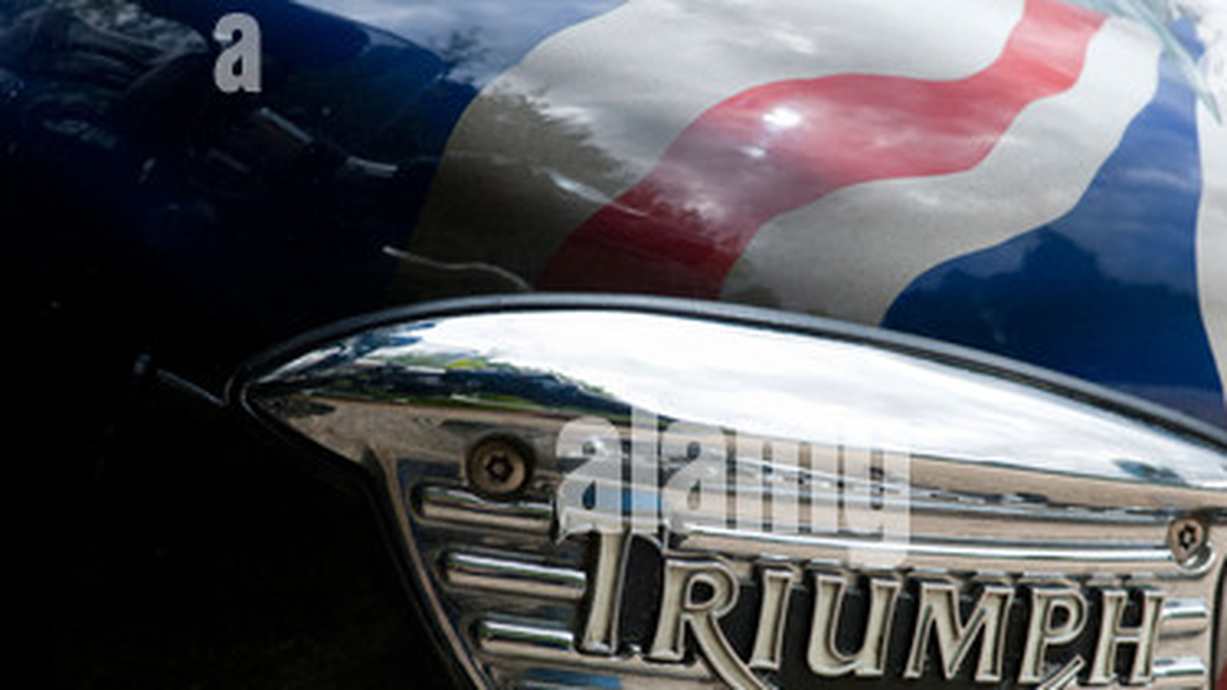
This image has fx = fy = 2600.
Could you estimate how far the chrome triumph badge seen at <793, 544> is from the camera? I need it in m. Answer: 0.357 m
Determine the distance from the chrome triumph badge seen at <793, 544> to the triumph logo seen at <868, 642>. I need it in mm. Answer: 19 mm
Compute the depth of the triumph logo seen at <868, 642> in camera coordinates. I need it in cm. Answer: 36.5 cm
